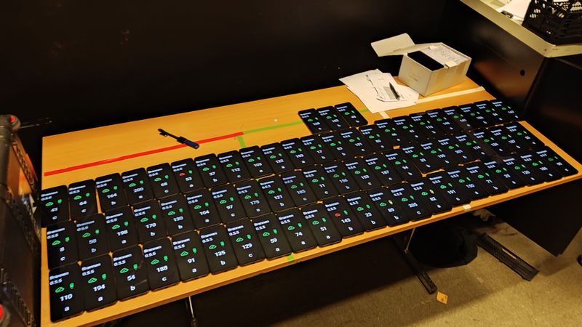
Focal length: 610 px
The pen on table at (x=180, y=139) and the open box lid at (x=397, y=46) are 88 cm apart.
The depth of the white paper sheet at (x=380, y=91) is 214 cm.
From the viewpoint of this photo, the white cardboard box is 209 cm away.
